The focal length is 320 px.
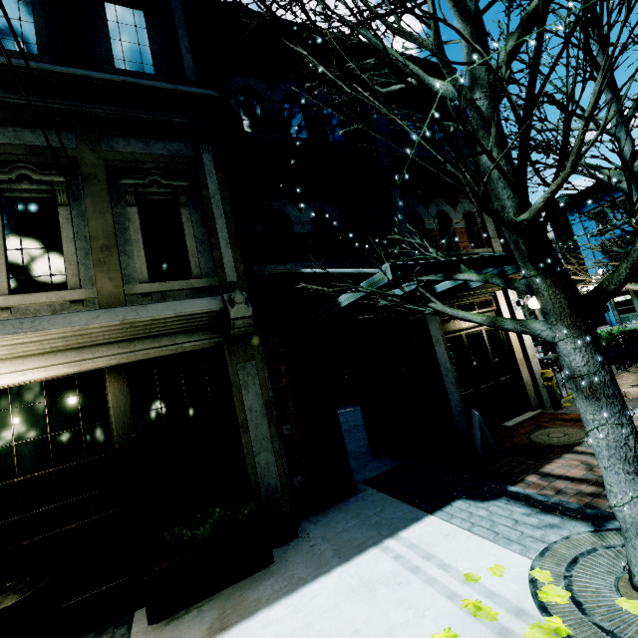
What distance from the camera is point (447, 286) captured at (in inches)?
198

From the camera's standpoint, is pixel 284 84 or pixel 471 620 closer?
pixel 471 620

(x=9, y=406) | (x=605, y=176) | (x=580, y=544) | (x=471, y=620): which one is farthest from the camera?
(x=605, y=176)

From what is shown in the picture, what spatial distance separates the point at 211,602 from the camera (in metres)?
3.70

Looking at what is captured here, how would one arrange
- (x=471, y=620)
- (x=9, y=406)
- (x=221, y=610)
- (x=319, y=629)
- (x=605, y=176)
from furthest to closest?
1. (x=605, y=176)
2. (x=9, y=406)
3. (x=221, y=610)
4. (x=319, y=629)
5. (x=471, y=620)

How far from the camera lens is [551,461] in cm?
524

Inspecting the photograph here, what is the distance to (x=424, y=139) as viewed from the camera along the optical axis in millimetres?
8719

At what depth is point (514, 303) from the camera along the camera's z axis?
833cm

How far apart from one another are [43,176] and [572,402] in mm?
11571

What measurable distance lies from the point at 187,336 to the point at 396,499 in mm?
4132

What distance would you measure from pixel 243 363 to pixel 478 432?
15.2 ft

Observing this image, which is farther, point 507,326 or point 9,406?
point 9,406

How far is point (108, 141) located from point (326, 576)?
6.71 m

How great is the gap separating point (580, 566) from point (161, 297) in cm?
578

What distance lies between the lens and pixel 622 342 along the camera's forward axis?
10617 mm

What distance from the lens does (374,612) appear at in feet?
9.87

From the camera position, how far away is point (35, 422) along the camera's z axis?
3.91 meters

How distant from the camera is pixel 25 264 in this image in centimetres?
425

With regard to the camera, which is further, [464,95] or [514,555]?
[514,555]

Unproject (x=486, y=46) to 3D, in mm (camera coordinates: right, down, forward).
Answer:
(1579, -2562, 2998)

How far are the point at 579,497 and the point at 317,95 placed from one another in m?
8.81

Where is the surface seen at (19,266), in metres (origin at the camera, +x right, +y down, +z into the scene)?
(-3.96, -0.69, 4.21)

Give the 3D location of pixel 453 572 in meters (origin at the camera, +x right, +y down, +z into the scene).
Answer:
(1.38, 2.60, 3.27)
